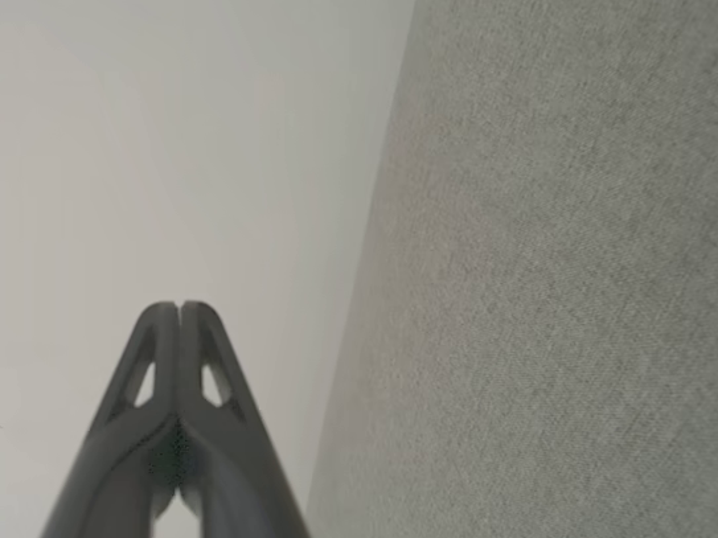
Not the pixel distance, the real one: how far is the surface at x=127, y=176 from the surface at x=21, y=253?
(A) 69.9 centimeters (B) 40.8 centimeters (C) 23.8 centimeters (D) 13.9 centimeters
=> (D) 13.9 centimeters
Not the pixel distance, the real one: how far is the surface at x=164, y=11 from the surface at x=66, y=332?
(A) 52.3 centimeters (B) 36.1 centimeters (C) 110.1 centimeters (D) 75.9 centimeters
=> (B) 36.1 centimeters
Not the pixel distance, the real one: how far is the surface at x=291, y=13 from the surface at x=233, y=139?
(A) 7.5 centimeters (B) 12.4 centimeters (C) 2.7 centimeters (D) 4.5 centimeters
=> (B) 12.4 centimeters
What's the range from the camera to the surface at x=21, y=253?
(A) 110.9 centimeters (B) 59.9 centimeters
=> (B) 59.9 centimeters
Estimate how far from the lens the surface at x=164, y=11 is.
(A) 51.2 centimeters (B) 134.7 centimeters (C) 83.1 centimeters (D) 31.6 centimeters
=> (A) 51.2 centimeters
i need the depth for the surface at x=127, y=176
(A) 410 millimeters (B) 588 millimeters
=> (B) 588 millimeters
